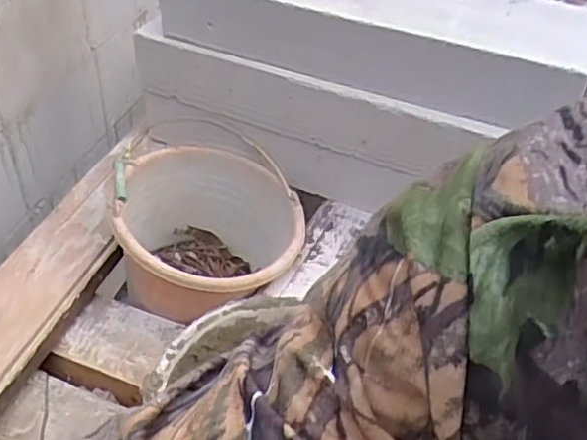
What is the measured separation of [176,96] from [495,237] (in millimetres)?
917

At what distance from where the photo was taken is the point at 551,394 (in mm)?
195

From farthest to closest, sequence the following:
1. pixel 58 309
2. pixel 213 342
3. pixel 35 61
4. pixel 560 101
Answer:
pixel 35 61
pixel 560 101
pixel 58 309
pixel 213 342

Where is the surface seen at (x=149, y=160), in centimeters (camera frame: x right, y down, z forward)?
(-21.5, -8.9, 96.5)

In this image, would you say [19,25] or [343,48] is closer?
[343,48]

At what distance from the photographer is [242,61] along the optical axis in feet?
3.105

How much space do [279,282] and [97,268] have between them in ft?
0.824

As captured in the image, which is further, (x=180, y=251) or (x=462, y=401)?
(x=180, y=251)

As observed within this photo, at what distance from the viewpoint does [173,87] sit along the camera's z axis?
1040 millimetres

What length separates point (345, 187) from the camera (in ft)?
3.305

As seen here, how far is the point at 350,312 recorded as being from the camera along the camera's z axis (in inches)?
8.44

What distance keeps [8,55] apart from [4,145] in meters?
0.161

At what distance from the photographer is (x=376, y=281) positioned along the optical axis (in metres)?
0.220

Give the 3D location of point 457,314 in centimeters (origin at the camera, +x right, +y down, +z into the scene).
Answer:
(4.9, 2.8, 19.2)

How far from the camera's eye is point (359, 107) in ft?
2.924

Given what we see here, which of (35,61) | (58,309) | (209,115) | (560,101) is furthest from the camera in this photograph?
(35,61)

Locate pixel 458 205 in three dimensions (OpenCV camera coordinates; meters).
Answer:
(0.052, -0.004, 0.202)

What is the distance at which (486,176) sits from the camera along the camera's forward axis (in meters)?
0.207

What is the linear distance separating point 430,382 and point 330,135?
2.543ft

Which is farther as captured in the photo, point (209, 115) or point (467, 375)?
point (209, 115)

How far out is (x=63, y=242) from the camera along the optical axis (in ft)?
3.095

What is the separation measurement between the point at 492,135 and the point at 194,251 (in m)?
0.497

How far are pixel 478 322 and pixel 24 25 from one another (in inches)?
44.60
